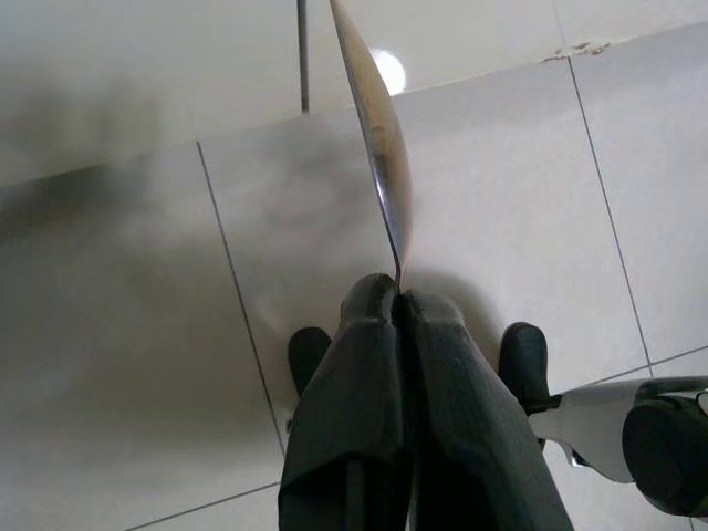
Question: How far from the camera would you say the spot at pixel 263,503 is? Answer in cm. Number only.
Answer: 64.7

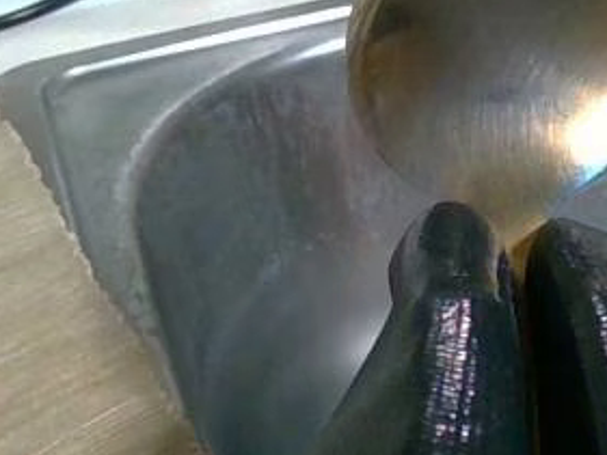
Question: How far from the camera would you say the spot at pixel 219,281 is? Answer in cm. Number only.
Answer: 36.2

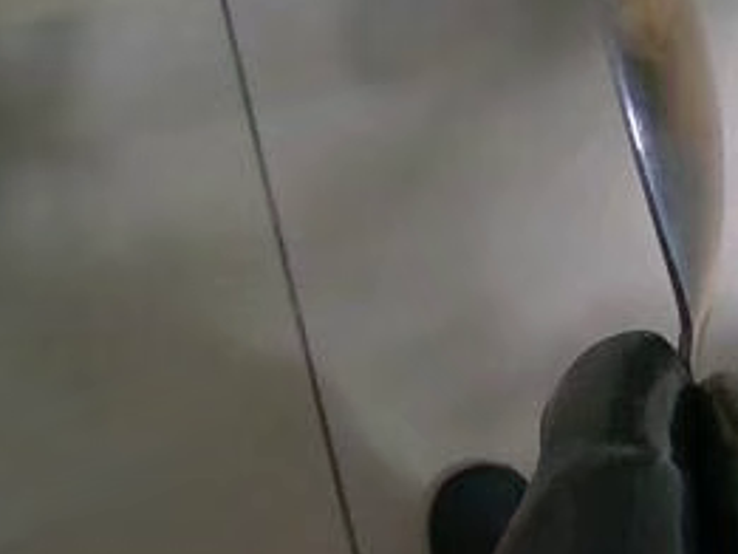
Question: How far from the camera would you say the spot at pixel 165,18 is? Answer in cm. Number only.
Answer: 68.0

